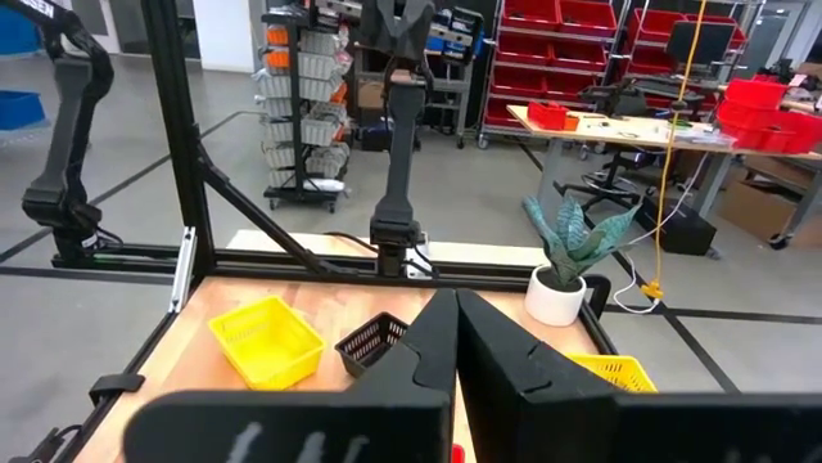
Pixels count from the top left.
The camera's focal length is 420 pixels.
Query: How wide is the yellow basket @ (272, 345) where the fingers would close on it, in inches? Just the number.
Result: 4.5
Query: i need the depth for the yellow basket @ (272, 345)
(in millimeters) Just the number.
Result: 655
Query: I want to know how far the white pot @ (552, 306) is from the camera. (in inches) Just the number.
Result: 29.0
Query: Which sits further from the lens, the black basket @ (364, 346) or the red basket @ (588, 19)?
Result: red basket
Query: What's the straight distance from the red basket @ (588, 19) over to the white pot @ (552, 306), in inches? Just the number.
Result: 160.9
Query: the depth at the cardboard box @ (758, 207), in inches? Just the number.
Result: 120.5
